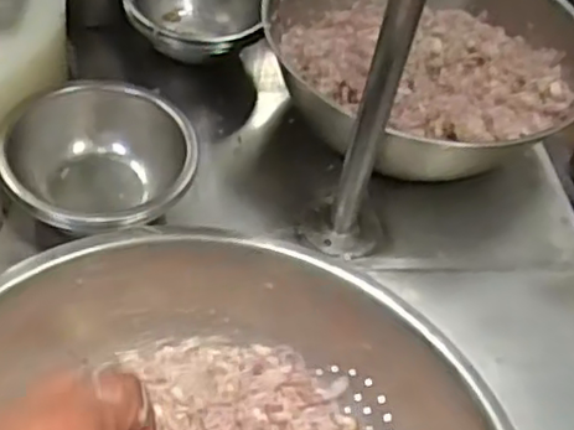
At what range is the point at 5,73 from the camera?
2.254ft

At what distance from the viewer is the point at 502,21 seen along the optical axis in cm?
90.2

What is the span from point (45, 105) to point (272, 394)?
0.32 meters

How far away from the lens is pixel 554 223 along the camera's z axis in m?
0.80

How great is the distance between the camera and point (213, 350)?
1.836ft

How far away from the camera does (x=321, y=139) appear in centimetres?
81.4

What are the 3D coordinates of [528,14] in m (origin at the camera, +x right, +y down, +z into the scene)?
(0.243, -0.205, 0.878)

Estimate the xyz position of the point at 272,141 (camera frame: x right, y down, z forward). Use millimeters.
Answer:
(-17, -72, 812)

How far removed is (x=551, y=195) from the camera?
810mm

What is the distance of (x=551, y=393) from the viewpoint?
655 mm

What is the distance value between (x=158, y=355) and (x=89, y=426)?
0.898 ft

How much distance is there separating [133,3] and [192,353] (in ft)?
1.37

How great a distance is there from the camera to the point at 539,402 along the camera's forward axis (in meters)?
0.65

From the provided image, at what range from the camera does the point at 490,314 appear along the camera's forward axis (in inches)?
27.47

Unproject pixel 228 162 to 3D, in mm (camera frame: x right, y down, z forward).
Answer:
(-58, -50, 784)

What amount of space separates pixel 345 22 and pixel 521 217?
0.28m
